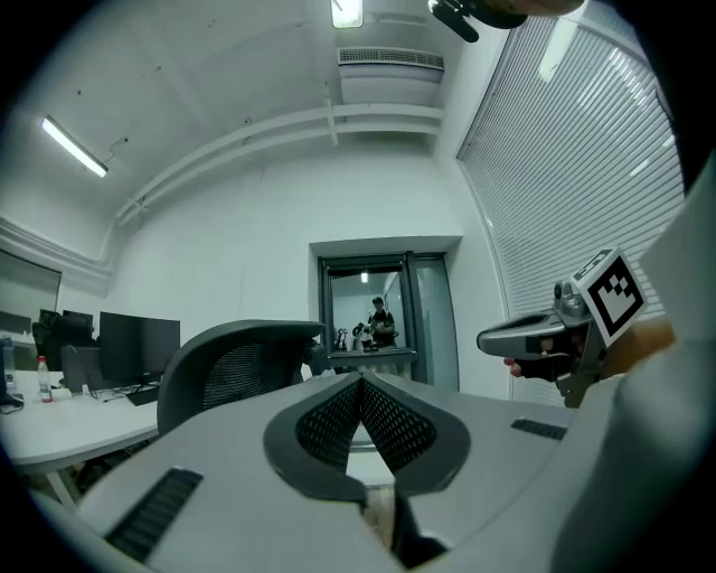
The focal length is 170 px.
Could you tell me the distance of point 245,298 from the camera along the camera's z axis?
3.724 ft

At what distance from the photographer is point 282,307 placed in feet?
3.62

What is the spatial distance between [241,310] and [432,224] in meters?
1.59

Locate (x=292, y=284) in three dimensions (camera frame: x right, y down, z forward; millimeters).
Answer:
(-461, -15, 1136)

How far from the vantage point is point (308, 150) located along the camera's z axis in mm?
1479

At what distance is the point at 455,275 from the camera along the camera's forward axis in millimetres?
1315

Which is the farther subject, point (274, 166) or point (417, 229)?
point (274, 166)

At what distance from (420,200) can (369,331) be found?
118.1 centimetres

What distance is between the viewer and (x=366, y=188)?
51.17 inches

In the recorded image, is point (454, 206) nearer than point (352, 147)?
Yes

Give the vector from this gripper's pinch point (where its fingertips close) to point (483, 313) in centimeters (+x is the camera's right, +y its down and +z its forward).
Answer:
(83.4, 12.8, 86.7)

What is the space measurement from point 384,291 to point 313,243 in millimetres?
730

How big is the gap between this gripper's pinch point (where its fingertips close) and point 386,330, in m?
1.37

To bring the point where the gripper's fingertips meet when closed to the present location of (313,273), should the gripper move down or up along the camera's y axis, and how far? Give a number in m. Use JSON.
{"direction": "up", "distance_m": 0.156}

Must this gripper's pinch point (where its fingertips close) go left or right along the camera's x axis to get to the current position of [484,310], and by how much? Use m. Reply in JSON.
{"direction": "right", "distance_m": 0.833}

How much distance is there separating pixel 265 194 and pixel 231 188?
554mm

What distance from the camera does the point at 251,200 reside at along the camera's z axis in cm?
135.0

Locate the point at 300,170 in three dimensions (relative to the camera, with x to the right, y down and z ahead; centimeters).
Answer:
(-56.3, -113.0, 140.2)

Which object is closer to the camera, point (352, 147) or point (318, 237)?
point (318, 237)

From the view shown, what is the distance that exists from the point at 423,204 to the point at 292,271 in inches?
45.21

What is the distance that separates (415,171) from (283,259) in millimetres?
1386

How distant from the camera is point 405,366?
4.327ft

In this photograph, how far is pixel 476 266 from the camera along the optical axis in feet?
3.41

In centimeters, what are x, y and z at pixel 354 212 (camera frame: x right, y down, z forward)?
(-3.4, -58.2, 124.6)

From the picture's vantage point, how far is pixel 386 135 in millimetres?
1488
